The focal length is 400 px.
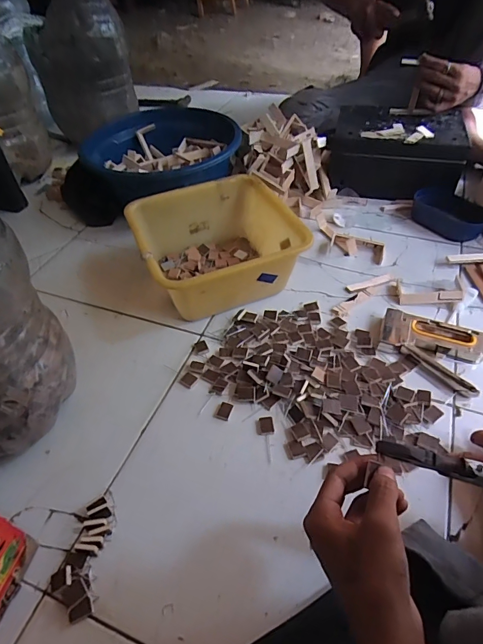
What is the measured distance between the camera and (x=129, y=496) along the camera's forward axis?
19.27 inches

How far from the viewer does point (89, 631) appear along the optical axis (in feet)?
1.31

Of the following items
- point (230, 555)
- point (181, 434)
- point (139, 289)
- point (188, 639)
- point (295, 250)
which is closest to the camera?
point (188, 639)

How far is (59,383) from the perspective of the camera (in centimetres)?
51.7

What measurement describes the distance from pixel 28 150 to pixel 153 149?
0.31 meters

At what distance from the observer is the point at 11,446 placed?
19.01 inches

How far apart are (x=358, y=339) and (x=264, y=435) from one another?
22.5 centimetres

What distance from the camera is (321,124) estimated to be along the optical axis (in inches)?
41.46

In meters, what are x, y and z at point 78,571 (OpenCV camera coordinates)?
(-0.175, 0.269, 0.425)

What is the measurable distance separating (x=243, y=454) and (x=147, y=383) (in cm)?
18.8

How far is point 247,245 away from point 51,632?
2.192 ft

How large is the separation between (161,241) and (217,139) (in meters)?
0.35

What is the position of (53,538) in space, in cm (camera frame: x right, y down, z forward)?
(-22.0, 25.3, 46.0)

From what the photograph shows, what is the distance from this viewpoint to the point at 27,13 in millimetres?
1135

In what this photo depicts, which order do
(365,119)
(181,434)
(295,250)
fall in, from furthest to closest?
(365,119)
(295,250)
(181,434)

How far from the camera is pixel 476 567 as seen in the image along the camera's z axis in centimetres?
39.3

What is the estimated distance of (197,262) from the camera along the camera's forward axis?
2.575ft

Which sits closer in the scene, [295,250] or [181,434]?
[181,434]

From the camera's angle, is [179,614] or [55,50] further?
[55,50]

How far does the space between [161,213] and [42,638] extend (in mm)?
649

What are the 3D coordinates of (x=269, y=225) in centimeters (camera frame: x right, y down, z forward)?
(5.4, -18.9, 79.1)

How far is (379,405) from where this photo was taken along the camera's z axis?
55.1 centimetres
